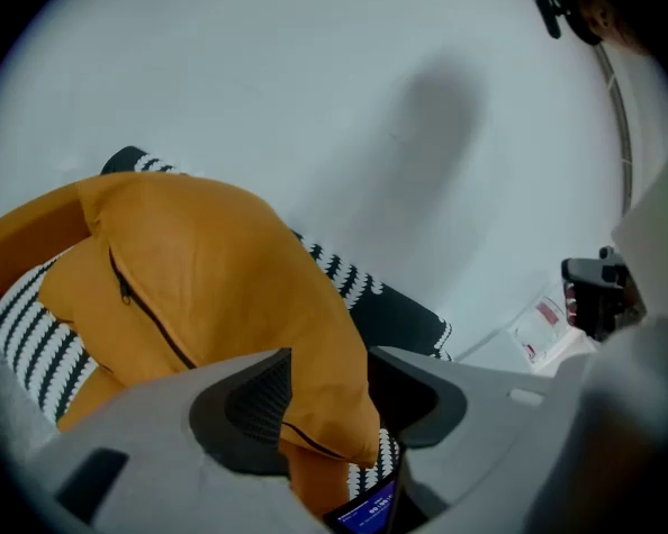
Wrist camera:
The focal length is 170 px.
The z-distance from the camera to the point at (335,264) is 50.7 centimeters.
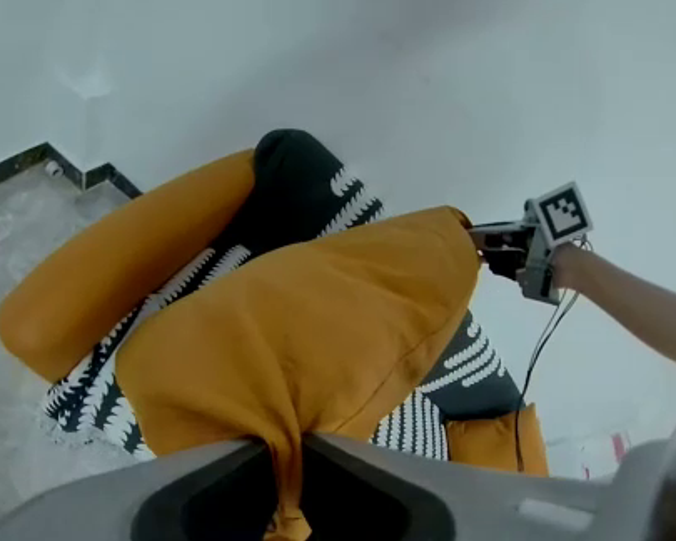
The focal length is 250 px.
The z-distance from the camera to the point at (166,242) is 34.2 centimeters.
